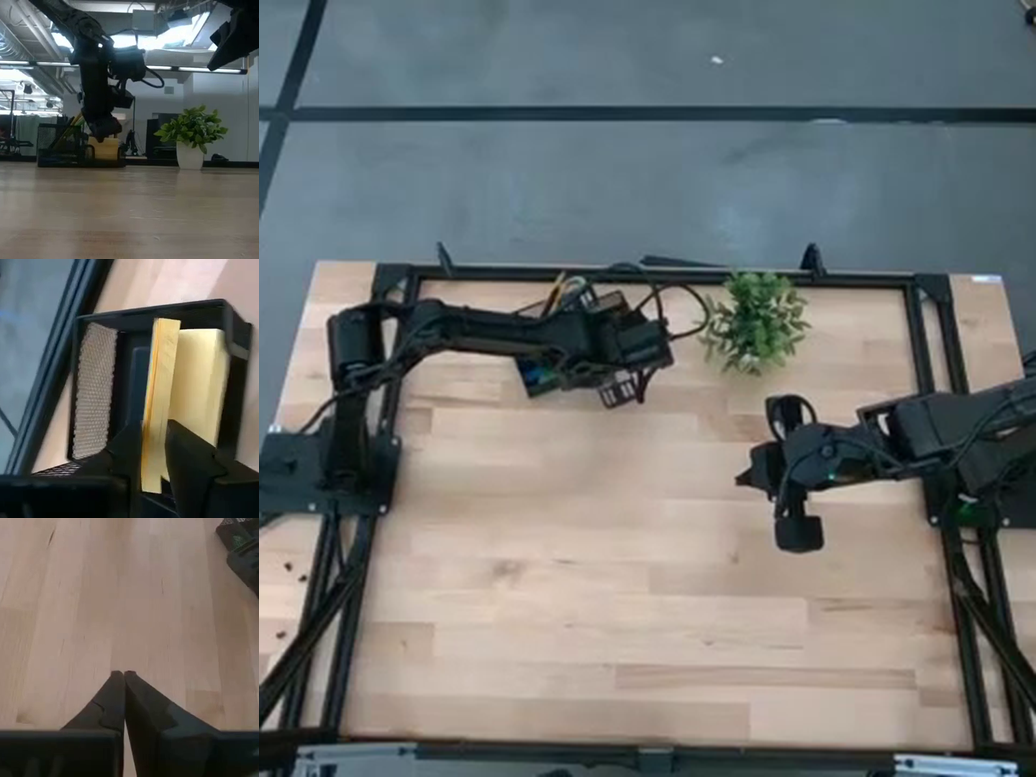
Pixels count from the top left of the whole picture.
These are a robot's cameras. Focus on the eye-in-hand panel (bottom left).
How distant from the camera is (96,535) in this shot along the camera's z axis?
1.122ft

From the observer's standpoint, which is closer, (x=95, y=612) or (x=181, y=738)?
(x=181, y=738)

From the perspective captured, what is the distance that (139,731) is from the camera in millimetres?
81

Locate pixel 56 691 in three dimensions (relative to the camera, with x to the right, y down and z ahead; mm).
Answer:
(-80, 48, 250)

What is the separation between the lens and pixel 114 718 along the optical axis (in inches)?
2.53

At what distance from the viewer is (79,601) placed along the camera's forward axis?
29.7cm

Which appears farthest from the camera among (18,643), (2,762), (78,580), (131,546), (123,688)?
(131,546)

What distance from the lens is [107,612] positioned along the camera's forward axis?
0.301 meters

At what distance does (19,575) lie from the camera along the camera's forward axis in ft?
0.948

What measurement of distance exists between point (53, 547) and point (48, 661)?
166mm

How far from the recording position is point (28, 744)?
0.110 feet

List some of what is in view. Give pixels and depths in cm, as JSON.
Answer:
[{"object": "light wooden bench", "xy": [16, 625], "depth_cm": 26.4}]

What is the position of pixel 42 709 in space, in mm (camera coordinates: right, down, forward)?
(-92, 66, 240)

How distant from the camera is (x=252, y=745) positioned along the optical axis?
0.037 metres

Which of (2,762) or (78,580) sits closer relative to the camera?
(2,762)

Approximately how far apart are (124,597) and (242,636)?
17.0 cm

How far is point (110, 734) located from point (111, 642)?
252 millimetres

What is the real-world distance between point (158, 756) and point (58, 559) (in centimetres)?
30.8
